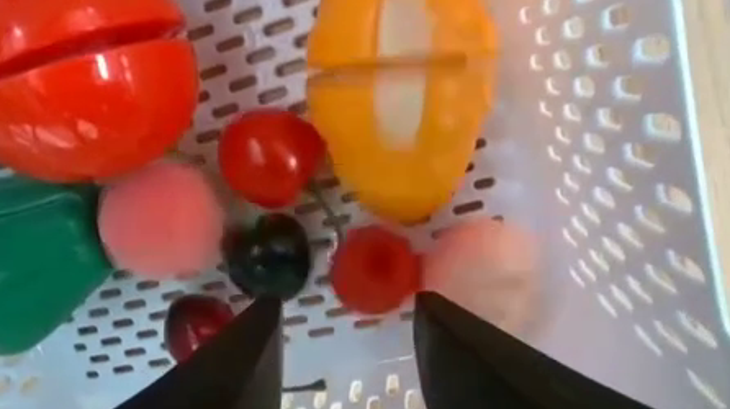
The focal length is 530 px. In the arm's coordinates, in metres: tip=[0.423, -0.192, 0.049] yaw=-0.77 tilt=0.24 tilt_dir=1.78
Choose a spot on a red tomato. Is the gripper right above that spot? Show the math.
Red tomato: at (66, 61)
Where the gripper would land: (367, 278)
Error right in the picture ≈ -0.060 m
Error up in the picture ≈ 0.050 m
Picture right, in the arm's axes = (cos(yaw), sin(yaw)) = (cos(-0.77), sin(-0.77)) = (0.718, -0.696)
Picture up, in the arm's axes = (-sin(yaw), cos(yaw)) = (0.696, 0.718)
Move = error right * picture right + error up * picture up = -0.060 * (0.718, -0.696) + 0.050 * (0.696, 0.718) = (-0.008, 0.078) m
Target = tip + move = (0.423, -0.192) + (-0.008, 0.078) = (0.415, -0.114) m
Length of the move = sqrt((-0.008)^2 + 0.078^2) = 0.078 m
Lined up (within 0.02 m)? 0.078 >= 0.02, so no
